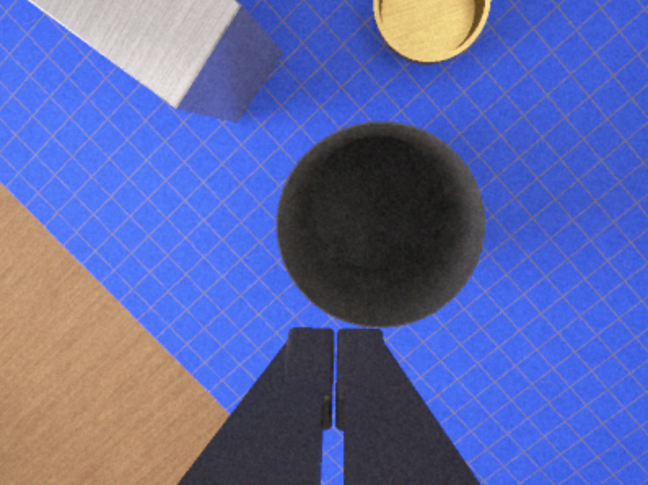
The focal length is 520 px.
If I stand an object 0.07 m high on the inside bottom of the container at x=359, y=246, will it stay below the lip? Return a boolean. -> True
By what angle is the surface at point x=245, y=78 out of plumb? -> ~0°.
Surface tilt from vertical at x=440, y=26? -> ~90°.
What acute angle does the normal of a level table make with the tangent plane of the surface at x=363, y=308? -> ~0°.
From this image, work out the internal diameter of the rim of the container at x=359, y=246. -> ~0.10 m.
